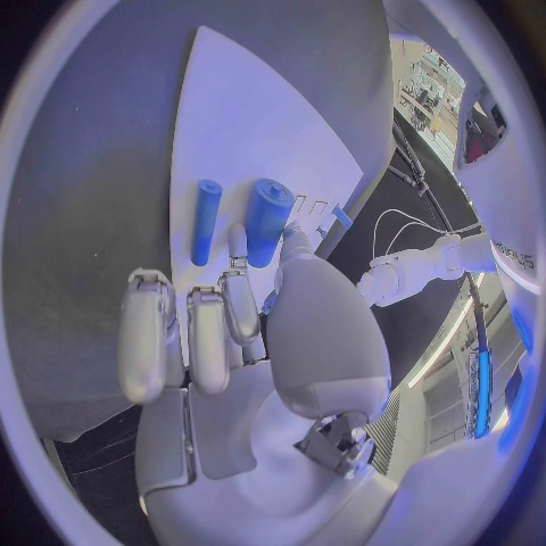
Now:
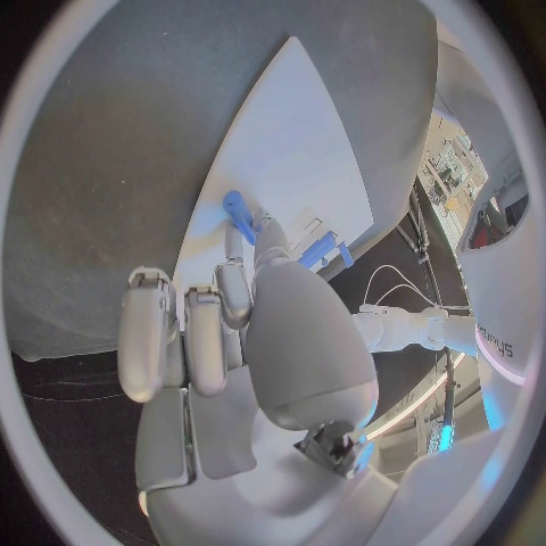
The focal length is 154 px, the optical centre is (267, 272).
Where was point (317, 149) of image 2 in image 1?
[276, 125]
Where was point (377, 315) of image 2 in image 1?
[388, 265]
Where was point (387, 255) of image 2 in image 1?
[386, 199]
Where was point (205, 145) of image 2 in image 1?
[155, 181]
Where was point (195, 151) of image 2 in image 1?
[148, 192]
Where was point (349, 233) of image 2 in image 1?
[340, 195]
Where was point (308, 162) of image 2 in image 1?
[271, 142]
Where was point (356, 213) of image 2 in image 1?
[342, 171]
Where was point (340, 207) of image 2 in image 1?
[323, 173]
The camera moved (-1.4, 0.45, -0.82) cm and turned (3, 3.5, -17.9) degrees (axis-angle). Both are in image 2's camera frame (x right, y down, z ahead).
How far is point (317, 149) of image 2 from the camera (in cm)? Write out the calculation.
Same point in image 1: (276, 125)
Lens distortion: too large to triangulate
Depth by eye ~ 10.1 cm
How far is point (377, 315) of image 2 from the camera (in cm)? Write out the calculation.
Same point in image 1: (388, 265)
Lens distortion: too large to triangulate
Depth by eye ~ 35.1 cm
